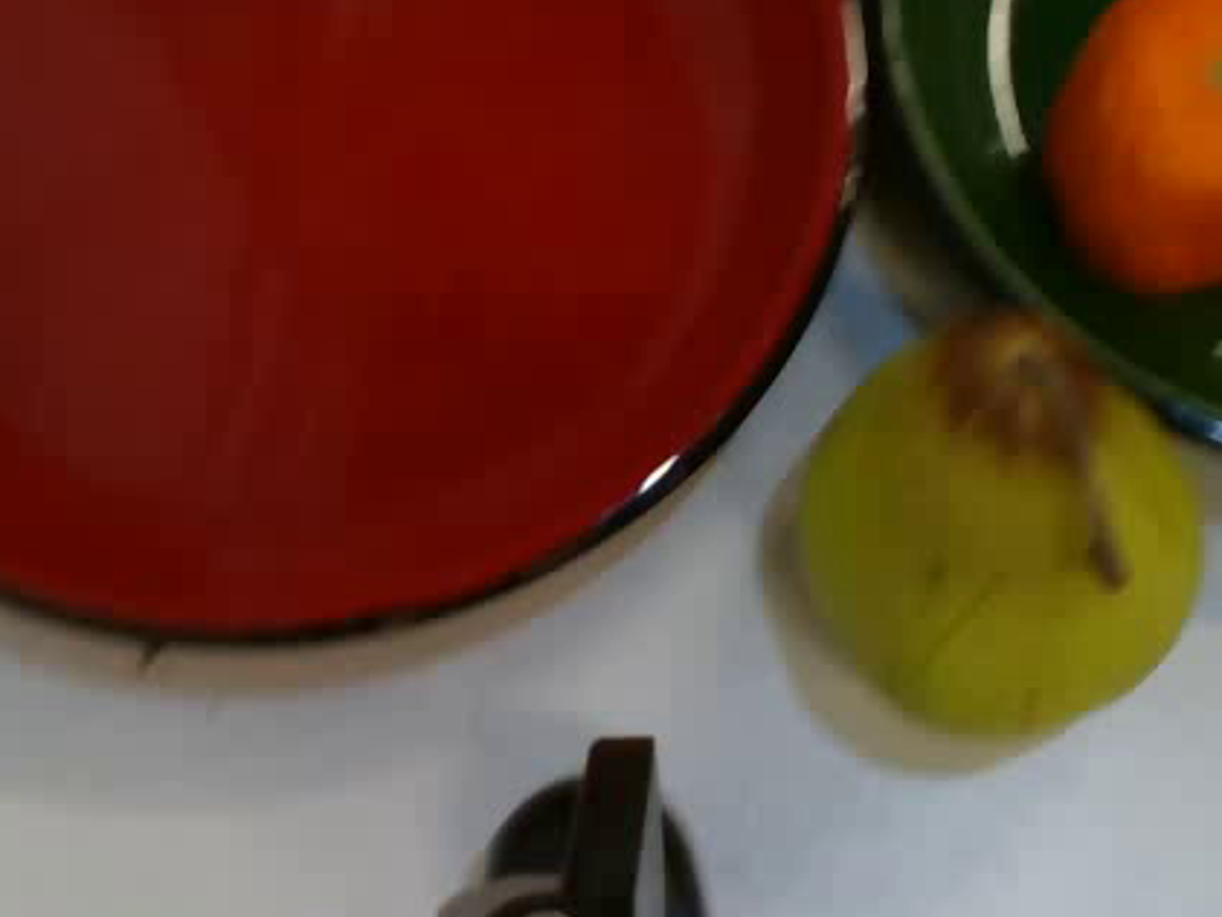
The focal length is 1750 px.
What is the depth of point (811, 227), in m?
0.367
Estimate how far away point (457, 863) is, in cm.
35.7
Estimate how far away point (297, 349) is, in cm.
38.6
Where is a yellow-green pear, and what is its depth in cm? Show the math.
Position in the image: (997, 500)
Edge pixels: (857, 393), (1143, 678)
Span in pixels = √((1143 − 857)² + (678 − 393)²) = 404 px
Actual span ≈ 7.5 cm
Distance from the camera = focal length × actual span / span in pixels = 1750 × 7.5 / 404 = 32.5 cm
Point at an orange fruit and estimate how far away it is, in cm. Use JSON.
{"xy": [1203, 129], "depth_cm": 35.7}
